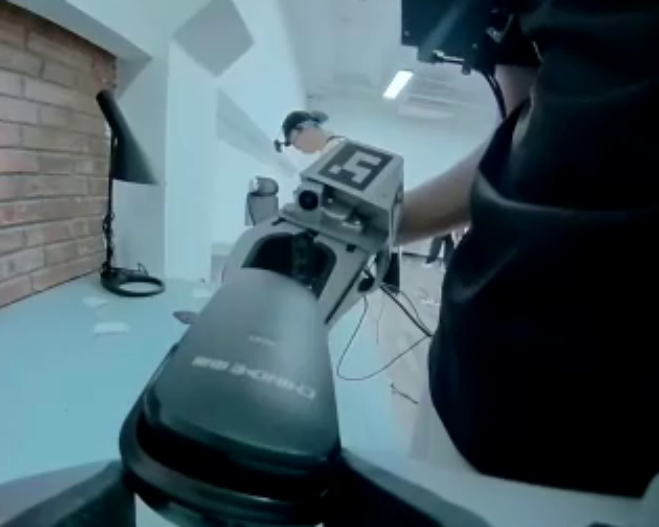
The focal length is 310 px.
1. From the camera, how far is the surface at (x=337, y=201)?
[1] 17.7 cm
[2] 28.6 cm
[2] 28.6 cm
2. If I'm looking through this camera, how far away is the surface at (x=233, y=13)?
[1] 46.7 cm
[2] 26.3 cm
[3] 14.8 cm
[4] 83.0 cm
[4] 83.0 cm
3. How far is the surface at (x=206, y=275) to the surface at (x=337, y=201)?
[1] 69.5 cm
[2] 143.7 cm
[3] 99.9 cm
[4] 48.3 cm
[3] 99.9 cm
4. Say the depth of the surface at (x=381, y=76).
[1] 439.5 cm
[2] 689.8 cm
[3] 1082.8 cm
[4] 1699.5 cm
[1] 439.5 cm
